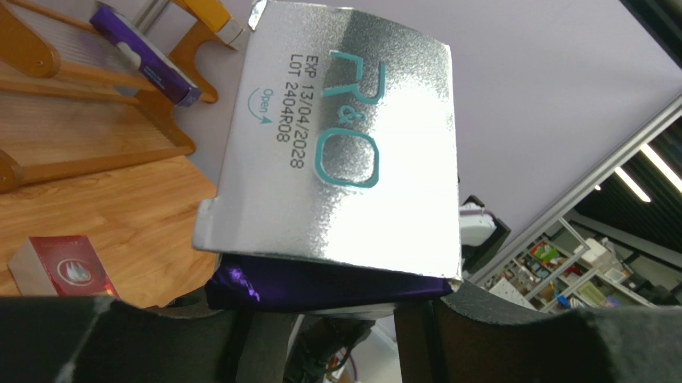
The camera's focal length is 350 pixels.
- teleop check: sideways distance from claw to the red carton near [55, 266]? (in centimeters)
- left: 28.6 cm
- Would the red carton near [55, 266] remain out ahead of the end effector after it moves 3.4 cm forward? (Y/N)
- Y
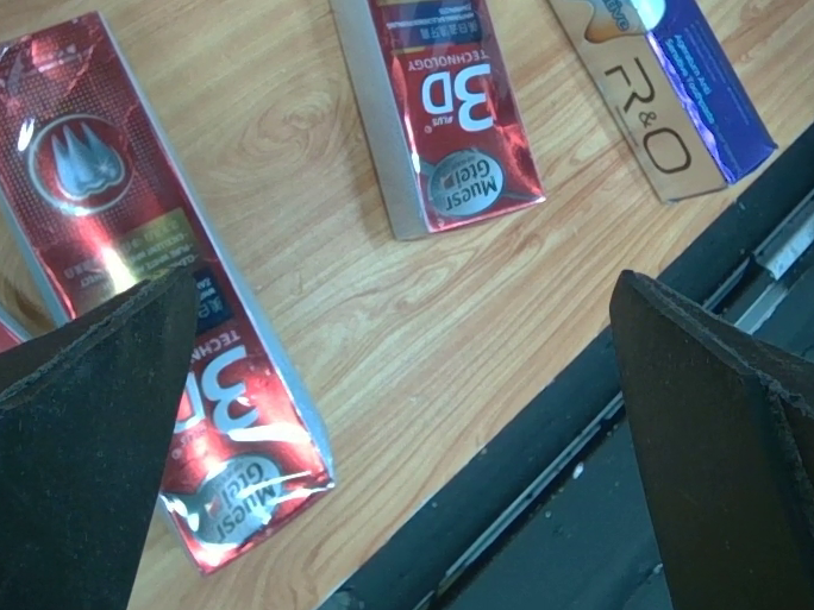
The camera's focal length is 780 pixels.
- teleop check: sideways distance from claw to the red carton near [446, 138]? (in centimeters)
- right: 1.6 cm
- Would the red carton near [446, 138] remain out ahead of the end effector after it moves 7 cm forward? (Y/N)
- Y
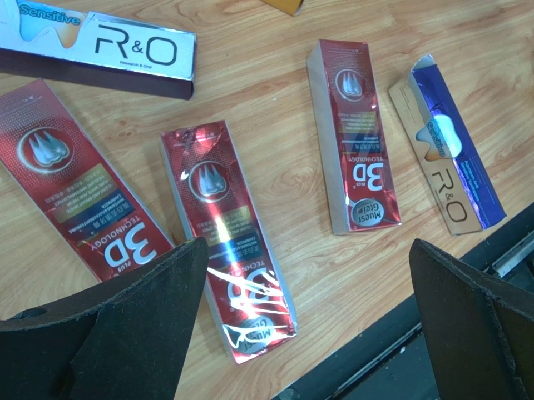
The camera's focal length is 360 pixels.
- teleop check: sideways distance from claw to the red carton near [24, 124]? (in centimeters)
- left: 20.7 cm
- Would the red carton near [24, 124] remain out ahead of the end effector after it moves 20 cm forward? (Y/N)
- N
